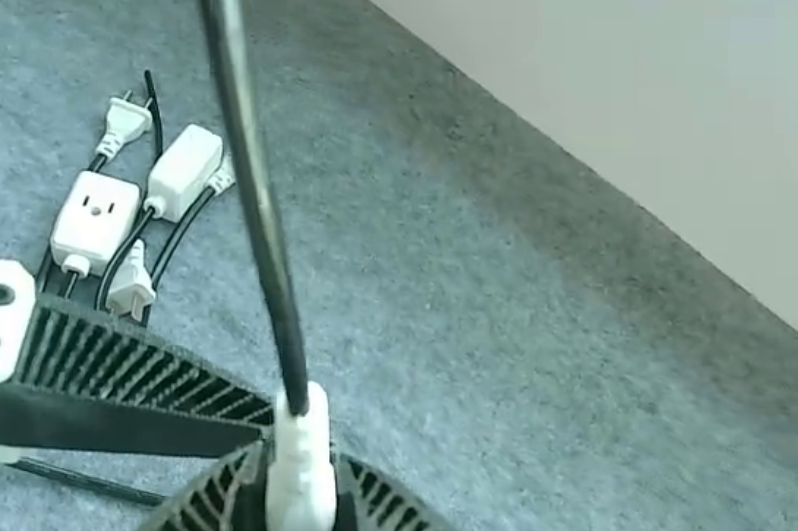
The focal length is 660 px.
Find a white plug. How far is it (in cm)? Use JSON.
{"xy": [296, 522], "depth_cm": 11.2}
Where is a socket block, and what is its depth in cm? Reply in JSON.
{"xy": [92, 217], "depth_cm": 31.6}
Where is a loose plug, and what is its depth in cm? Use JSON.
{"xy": [126, 122], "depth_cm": 36.5}
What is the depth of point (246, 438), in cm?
15.0
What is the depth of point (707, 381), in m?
0.409
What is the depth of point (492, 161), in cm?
45.7
